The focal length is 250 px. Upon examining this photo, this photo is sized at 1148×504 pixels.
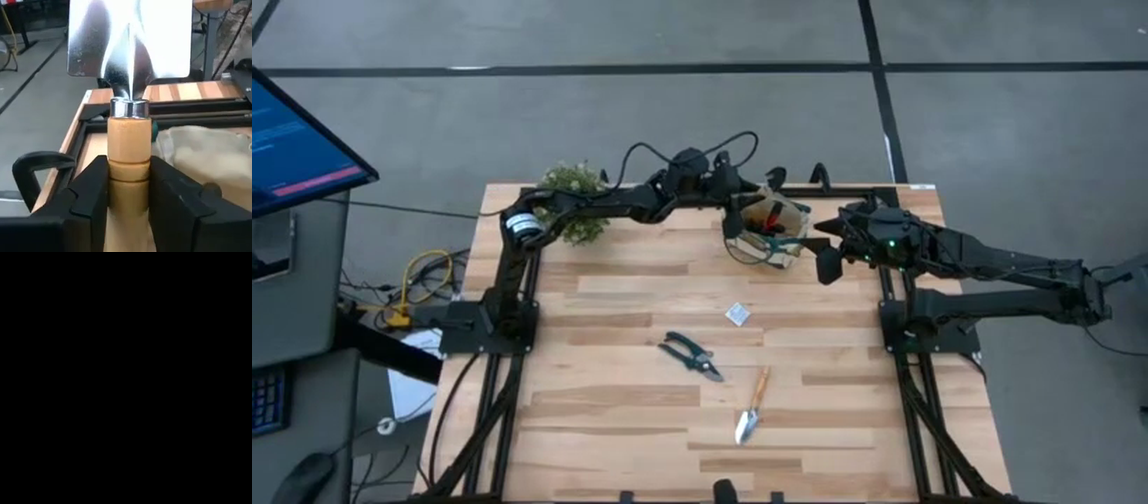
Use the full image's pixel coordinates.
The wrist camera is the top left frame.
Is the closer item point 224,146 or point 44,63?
point 224,146

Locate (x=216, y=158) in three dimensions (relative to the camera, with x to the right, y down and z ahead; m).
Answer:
(0.070, 0.025, 0.200)

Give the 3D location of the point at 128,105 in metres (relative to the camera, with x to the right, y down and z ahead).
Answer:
(0.001, -0.008, 0.099)

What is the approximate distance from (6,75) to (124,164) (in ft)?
11.935

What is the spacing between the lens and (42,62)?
355.9 cm

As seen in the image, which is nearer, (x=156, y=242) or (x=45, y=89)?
(x=156, y=242)

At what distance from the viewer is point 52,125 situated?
210.1cm

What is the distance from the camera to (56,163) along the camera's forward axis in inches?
14.40

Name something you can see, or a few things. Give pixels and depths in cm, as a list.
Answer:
- broad silver blade [131,31]: 9.5 cm

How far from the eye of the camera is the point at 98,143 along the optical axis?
44.2cm

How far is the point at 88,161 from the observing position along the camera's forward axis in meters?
0.406

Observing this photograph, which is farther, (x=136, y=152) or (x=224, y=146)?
(x=224, y=146)

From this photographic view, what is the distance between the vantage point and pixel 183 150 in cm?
21.3

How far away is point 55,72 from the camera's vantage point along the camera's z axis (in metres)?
3.164

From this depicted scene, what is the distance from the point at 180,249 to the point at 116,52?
7.0cm

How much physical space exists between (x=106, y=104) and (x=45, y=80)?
8.707 ft

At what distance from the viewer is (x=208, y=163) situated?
0.655ft

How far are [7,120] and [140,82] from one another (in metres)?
2.422
